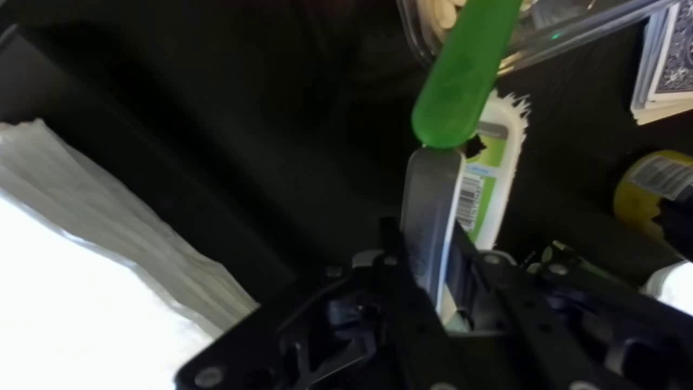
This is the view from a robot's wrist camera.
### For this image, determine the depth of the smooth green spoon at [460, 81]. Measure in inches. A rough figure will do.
5 inches.

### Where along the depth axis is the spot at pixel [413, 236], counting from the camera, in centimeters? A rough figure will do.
15 centimeters.

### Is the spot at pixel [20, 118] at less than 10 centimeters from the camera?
Nope.

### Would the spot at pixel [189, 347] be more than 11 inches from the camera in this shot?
Nope.

